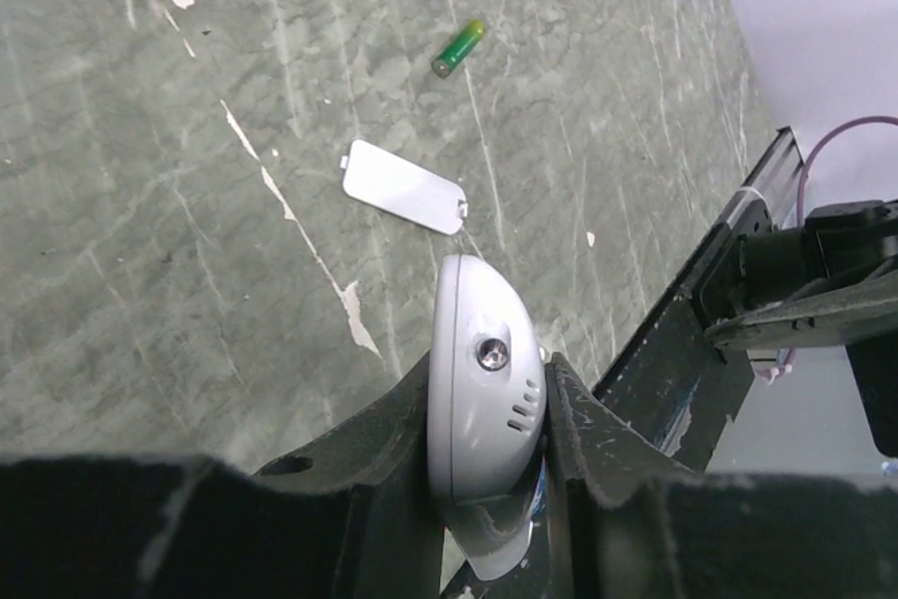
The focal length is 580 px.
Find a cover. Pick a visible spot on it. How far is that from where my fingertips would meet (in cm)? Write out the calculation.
Where the fingertips would meet: pixel (503, 360), depth: about 14.9 cm
Cover: pixel (404, 188), depth: about 26.6 cm
Ahead = object depth - fingertip depth = 26.6 - 14.9 = 11.7 cm
Right of the fingertips: about -5.0 cm
Down from the fingertips: about -6.5 cm
Distance = sqrt(ahead^2 + right^2 + down^2) = sqrt(11.7^2 + (-5.0)^2 + (-6.5)^2) = 14.3 cm
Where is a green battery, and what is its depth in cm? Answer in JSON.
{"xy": [458, 47], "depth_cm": 29.9}
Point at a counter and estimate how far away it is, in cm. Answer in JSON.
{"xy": [121, 235], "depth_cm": 18.5}
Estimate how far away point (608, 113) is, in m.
0.412
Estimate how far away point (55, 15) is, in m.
0.181
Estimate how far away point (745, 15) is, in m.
0.661
